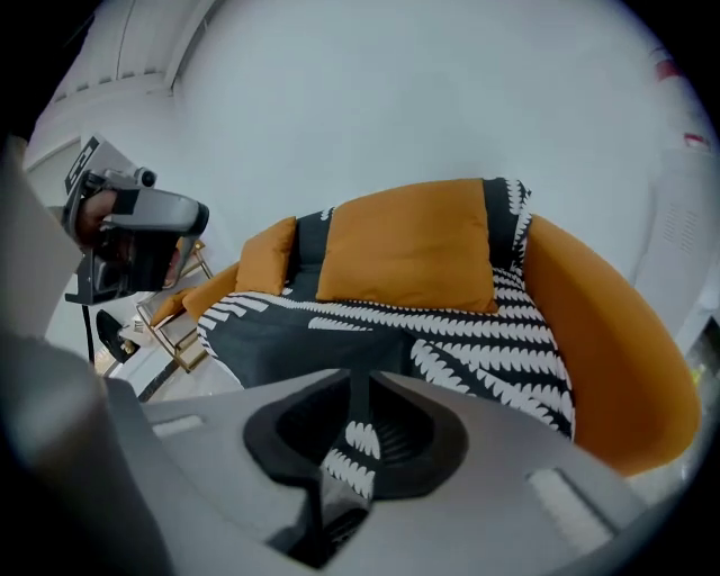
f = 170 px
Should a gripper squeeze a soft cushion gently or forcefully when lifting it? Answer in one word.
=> Gently
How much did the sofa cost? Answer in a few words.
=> Can't tell from the photo.
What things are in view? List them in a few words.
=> Sofa, cushions, patterned throw, handheld device, wall
The orange cushion at x=411, y=243 and pixel x=425, y=163: which of them is farther from the lens?
=> pixel x=425, y=163
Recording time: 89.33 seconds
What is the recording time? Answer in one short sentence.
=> The recording time is 89.33 seconds.
